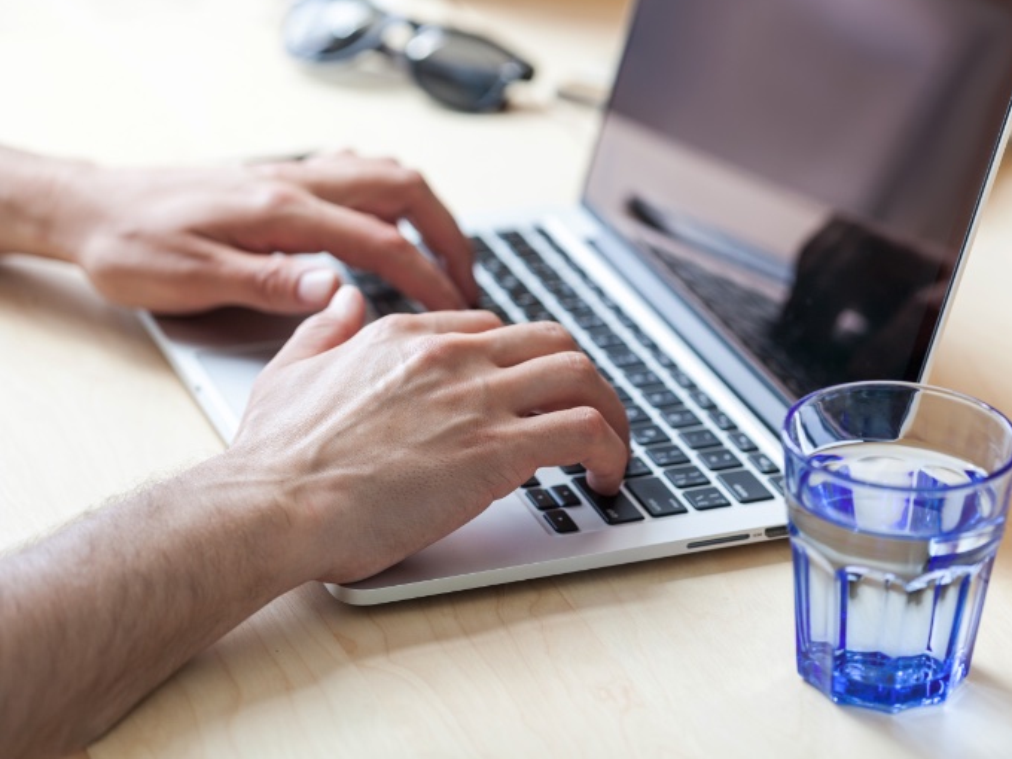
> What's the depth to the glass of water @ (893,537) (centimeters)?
It's roughly 75.3 centimeters from the lens.
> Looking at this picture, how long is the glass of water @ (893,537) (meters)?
Around 0.112 meters, longest side.
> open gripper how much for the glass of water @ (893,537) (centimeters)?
7.1 centimeters or so.
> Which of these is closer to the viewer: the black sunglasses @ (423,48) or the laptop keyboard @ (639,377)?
It looks like the laptop keyboard is nearer.
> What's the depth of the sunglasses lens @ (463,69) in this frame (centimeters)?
Maybe 122.5 centimeters.
